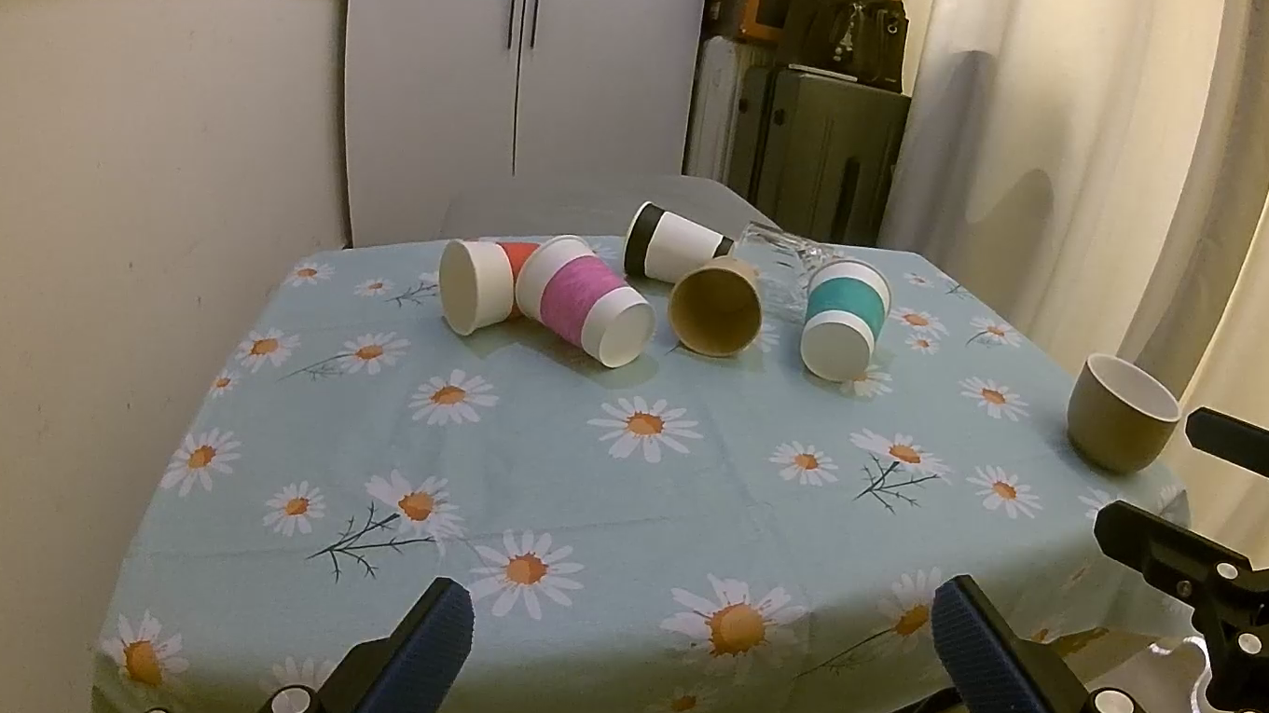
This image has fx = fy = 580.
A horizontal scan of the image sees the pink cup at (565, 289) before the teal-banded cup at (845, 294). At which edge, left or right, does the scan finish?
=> Right.
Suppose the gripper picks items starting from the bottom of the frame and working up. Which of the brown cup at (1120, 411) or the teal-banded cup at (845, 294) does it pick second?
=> The teal-banded cup.
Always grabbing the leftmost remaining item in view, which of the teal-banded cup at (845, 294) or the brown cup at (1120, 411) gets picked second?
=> The brown cup.
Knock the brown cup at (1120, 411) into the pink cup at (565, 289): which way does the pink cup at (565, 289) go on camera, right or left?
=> Left.
